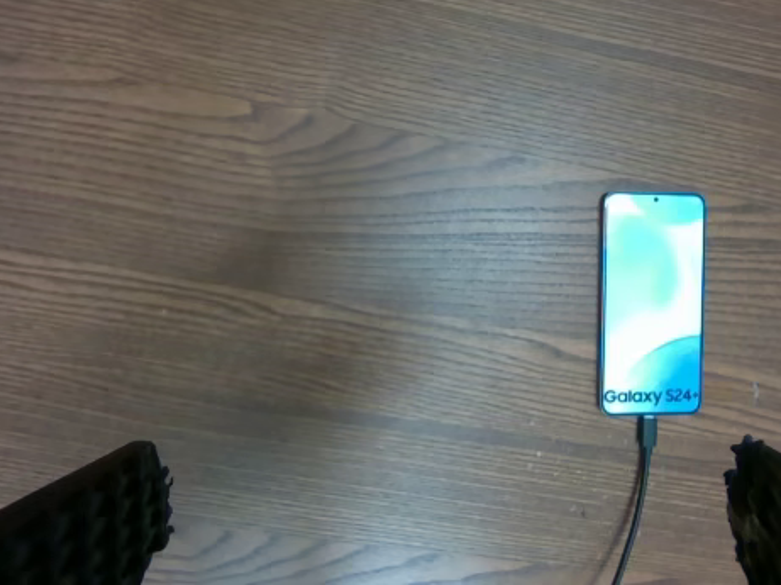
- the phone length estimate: 15.6 centimeters
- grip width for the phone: 7.5 centimeters
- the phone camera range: 38.6 centimeters
